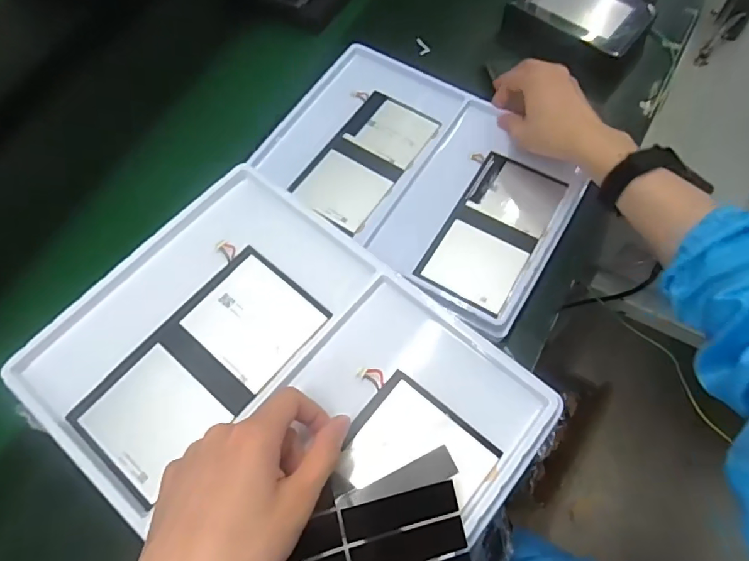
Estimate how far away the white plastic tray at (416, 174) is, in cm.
53.6
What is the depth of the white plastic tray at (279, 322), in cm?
35.3
